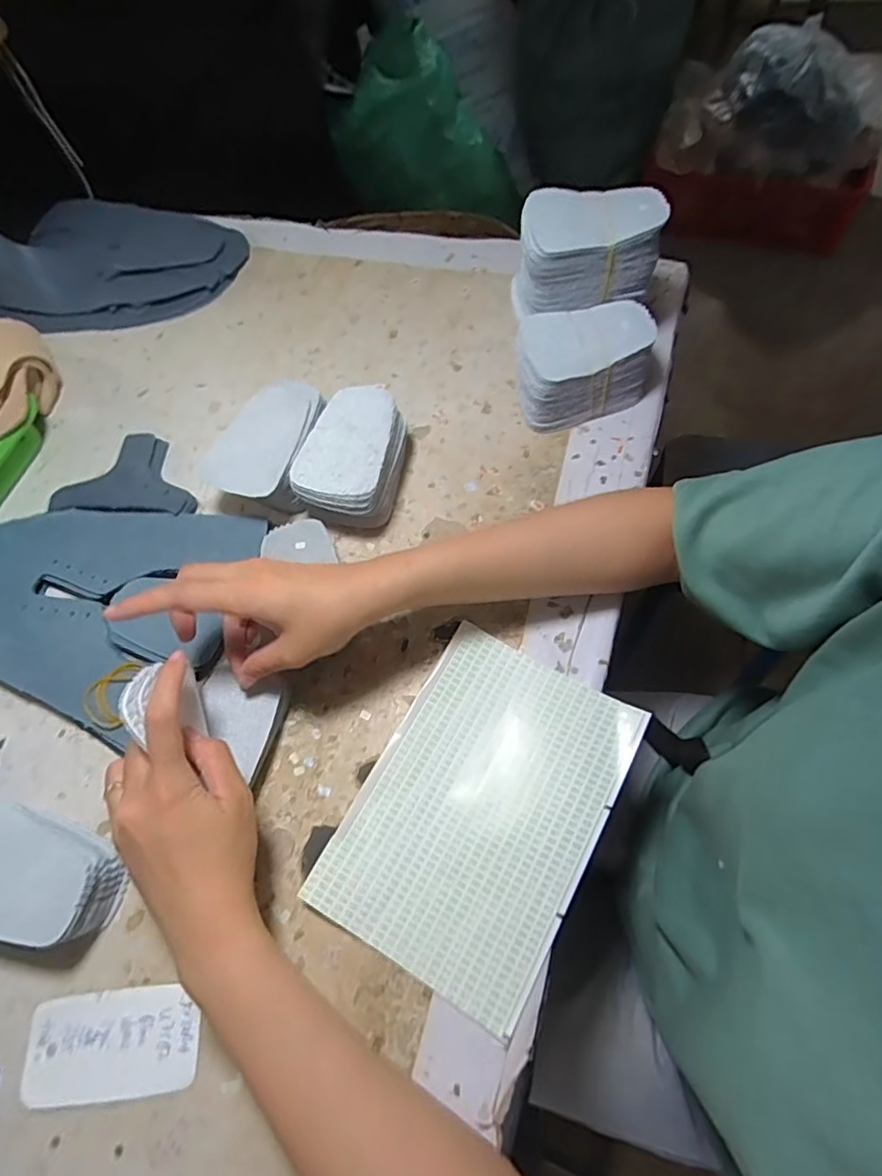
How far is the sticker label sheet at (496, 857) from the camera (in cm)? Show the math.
Endpoints: (549, 668), (400, 968)
Physical size ≈ 21.4 cm
Apparent size = √((549 - 400)² + (968 - 668)²) = 335 px
Focal length ≈ 590 px
Depth = focal length × physical size / apparent size = 590 × 21.4 / 335 = 37.7 cm
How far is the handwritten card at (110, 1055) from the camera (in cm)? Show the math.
Endpoints: (24, 1057), (199, 1036)
Physical size ≈ 10.3 cm
Apparent size = √((199 - 24)² + (1057 - 1036)²) = 176 px
Depth = focal length × physical size / apparent size = 590 × 10.3 / 176 = 34.5 cm
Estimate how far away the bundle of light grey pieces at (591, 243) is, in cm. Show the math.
Endpoints: (520, 249), (660, 249)
Physical size ≈ 11.1 cm
Apparent size = 660 - 520 = 140 px
Depth = focal length × physical size / apparent size = 590 × 11.1 / 140 = 46.8 cm
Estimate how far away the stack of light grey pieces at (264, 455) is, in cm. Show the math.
Endpoints: (285, 381), (259, 504)
Physical size ≈ 10.3 cm
Apparent size = √((285 - 259)² + (504 - 381)²) = 126 px
Depth = focal length × physical size / apparent size = 590 × 10.3 / 126 = 48.2 cm
